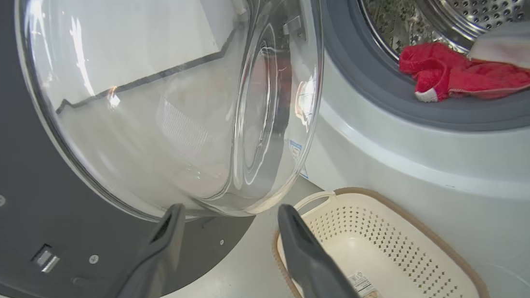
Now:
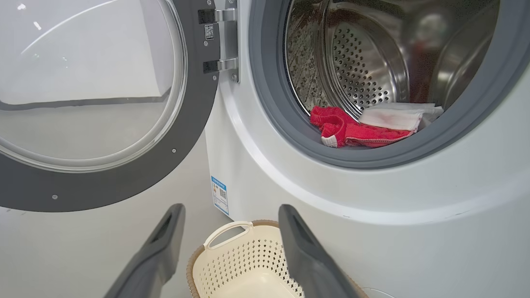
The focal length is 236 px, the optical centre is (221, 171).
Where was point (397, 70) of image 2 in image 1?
out of view
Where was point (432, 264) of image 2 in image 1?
out of view
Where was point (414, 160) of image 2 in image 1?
out of view
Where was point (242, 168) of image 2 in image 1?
[317, 134]
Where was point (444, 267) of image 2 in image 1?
out of view
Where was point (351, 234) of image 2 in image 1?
[457, 205]
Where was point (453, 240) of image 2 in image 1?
out of view
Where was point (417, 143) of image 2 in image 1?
out of view
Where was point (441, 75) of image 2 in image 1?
out of view
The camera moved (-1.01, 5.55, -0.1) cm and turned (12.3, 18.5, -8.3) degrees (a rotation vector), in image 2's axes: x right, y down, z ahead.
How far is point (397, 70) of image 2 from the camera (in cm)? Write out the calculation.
Same point in image 1: out of view, so can't triangulate
Depth ≈ 52.8 cm
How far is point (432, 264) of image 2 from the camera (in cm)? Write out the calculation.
Same point in image 1: out of view, so can't triangulate
Depth ≈ 28.0 cm
